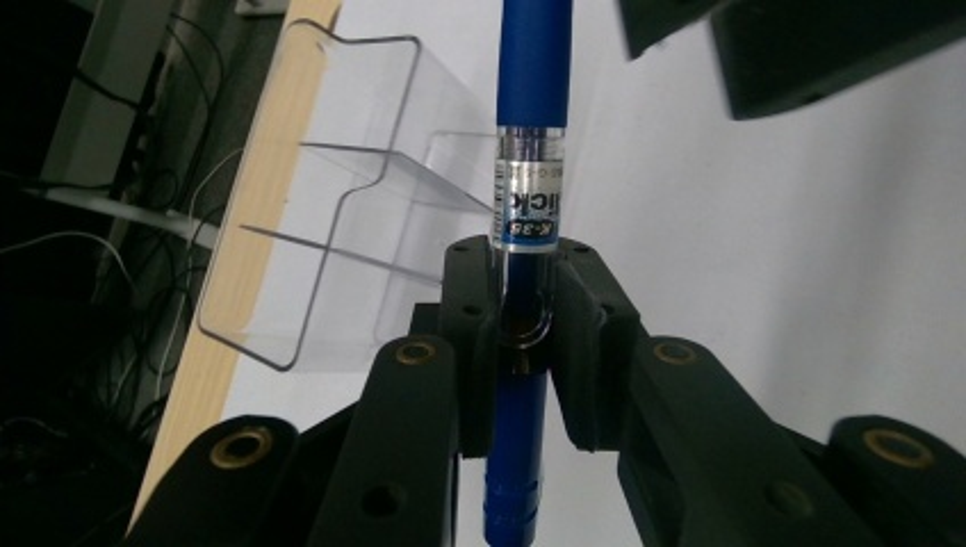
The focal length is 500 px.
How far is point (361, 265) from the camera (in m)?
0.179
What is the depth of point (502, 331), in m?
0.097
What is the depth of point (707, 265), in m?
0.201
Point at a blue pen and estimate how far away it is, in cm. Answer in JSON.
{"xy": [534, 37], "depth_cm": 8.2}
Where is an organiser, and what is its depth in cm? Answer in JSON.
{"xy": [388, 199], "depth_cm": 18.3}
